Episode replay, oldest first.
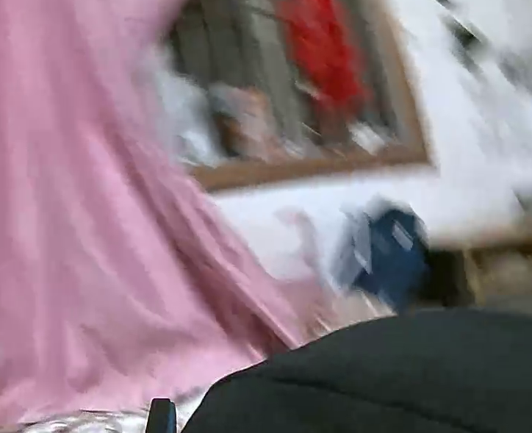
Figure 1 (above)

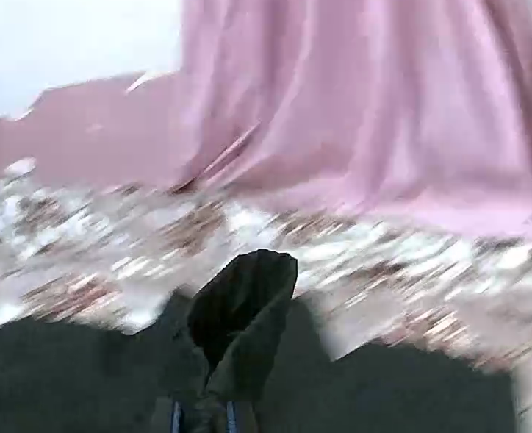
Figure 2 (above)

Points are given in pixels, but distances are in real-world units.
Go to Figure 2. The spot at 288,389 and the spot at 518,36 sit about 1.0 m from each other.
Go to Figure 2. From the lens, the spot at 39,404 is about 0.3 m away.
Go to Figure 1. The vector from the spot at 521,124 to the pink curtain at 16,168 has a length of 1.9 m.
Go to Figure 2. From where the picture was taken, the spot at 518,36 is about 0.9 m away.
